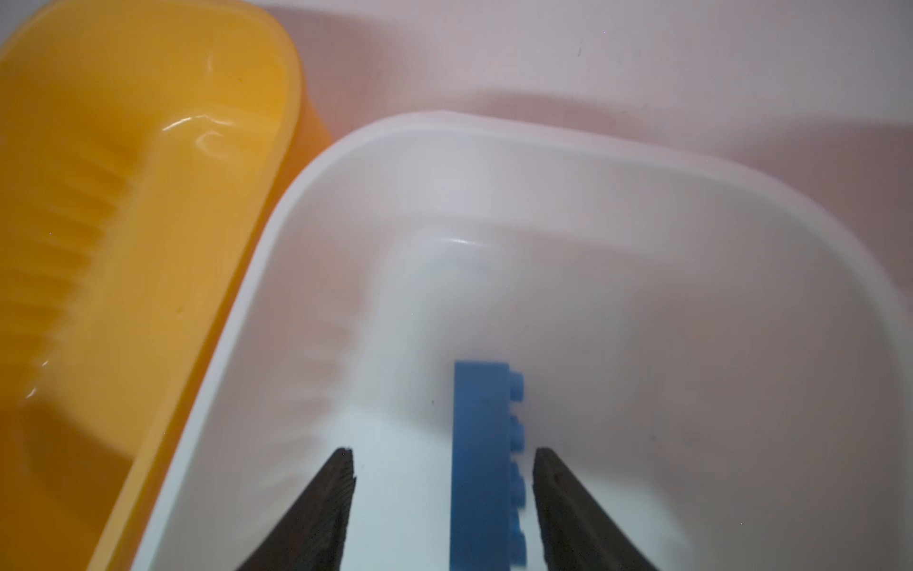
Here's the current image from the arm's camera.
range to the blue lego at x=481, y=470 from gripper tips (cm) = 2.2
